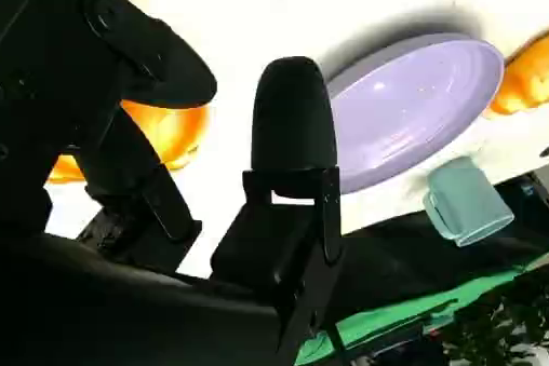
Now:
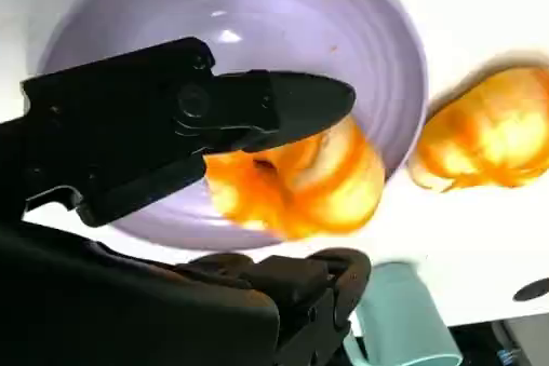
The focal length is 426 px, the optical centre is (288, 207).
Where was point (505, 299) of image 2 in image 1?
[533, 158]
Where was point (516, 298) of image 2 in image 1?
[541, 155]
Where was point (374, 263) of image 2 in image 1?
[442, 163]
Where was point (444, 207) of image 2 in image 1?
[496, 118]
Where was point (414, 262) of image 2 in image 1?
[470, 154]
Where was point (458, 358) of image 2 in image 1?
[512, 217]
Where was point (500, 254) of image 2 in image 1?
[532, 132]
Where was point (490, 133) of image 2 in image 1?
[539, 85]
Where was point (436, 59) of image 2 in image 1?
[501, 44]
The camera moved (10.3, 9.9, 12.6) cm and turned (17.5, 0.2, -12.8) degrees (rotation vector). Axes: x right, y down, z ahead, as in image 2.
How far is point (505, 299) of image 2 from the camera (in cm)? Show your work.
Same point in image 1: (533, 158)
Lens distortion: small
Corrected for the turn = (533, 158) rotated by (-17.5, -0.2, 12.8) degrees = (529, 346)
Parallax in y = 346 - 299 = 47 px
Pixels from centre = 346 - 207 = 139 px
Depth = (focal length · move down - pixels from centre · move ahead) / parallax = (426 · 9.9 - 139 · 12.6) / 47 = (4217.4 - 1751.4) / 47 = 2466 / 47 = 52.5 cm
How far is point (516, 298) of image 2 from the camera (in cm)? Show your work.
Same point in image 1: (541, 155)
Lens distortion: small
Corrected for the turn = (541, 155) rotated by (-17.5, -0.2, 12.8) degrees = (537, 345)
Parallax in y = 345 - 298 = 47 px
Pixels from centre = 345 - 207 = 138 px
Depth = (focal length · move down - pixels from centre · move ahead) / parallax = (426 · 9.9 - 138 · 12.6) / 47 = (4217.4 - 1738.8) / 47 = 2478.6 / 47 = 52.7 cm
